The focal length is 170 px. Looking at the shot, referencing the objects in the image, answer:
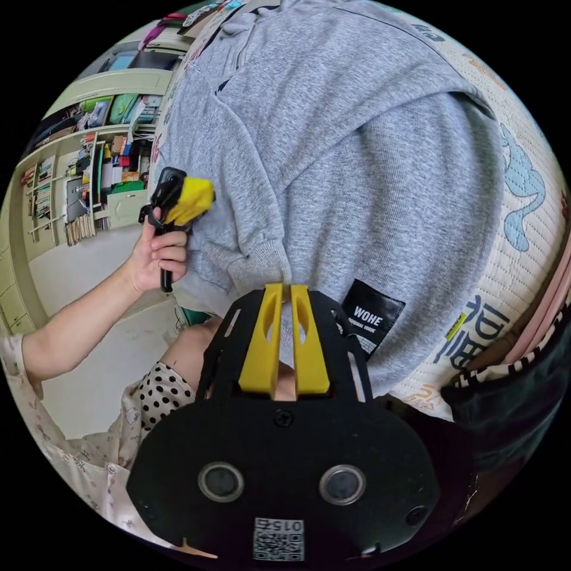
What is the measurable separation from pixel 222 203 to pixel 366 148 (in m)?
0.187

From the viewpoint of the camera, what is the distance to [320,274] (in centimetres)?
16.5

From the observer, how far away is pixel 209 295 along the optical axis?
0.317 m

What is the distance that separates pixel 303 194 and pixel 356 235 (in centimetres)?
6.3

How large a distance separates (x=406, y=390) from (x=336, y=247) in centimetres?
20.5

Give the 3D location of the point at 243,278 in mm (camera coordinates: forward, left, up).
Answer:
(202, 53, 16)

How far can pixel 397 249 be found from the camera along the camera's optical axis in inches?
4.73

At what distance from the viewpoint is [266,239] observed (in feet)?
0.545

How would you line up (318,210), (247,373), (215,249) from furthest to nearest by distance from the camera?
(215,249)
(318,210)
(247,373)

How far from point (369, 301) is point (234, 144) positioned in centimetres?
23.9

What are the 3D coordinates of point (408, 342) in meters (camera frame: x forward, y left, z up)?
(0.130, -0.114, -0.048)

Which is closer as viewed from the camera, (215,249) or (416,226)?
(416,226)

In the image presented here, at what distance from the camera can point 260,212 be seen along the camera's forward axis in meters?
0.167

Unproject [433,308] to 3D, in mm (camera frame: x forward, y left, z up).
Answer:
(113, -127, -15)

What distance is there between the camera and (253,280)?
200mm

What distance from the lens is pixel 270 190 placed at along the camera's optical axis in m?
0.152

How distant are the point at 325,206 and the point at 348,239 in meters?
0.039

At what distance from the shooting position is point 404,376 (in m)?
0.138

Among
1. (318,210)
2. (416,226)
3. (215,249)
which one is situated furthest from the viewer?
(215,249)

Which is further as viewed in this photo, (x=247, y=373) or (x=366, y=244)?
(x=366, y=244)

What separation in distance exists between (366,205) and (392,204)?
0.023 meters

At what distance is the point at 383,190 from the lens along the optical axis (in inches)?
4.25

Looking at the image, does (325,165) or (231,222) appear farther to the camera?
(231,222)
